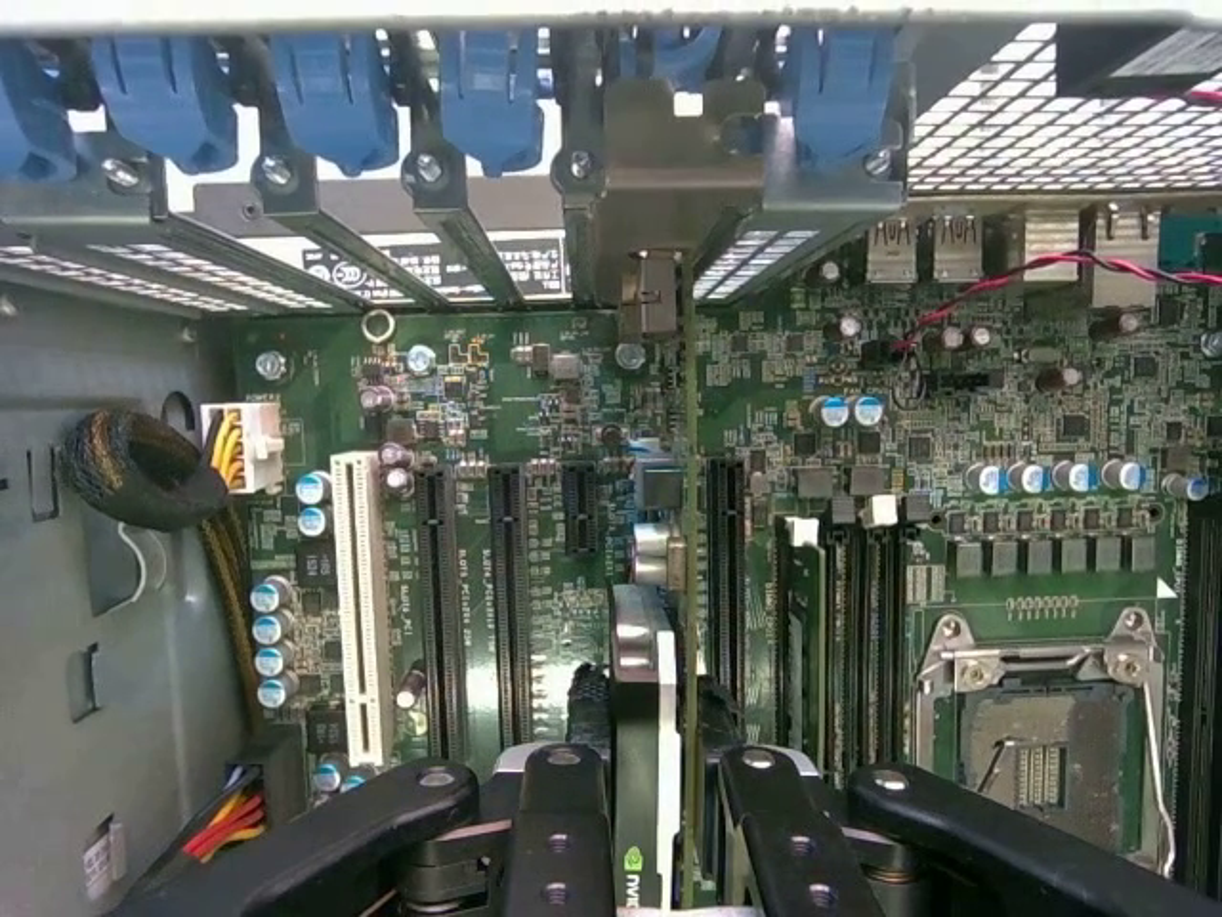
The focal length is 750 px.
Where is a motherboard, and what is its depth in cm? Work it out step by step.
Location: (940, 549)
Edge pixels: (286, 473), (1183, 579)
Apparent span = sqrt((1183 - 286)**2 + (579 - 473)**2) = 903 px
Physical span ~ 26.5 cm
Distance = focal length * physical span / apparent span = 750 * 26.5 / 903 = 22.0 cm
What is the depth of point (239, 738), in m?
0.214
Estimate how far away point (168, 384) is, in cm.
18.9
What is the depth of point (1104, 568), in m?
0.219
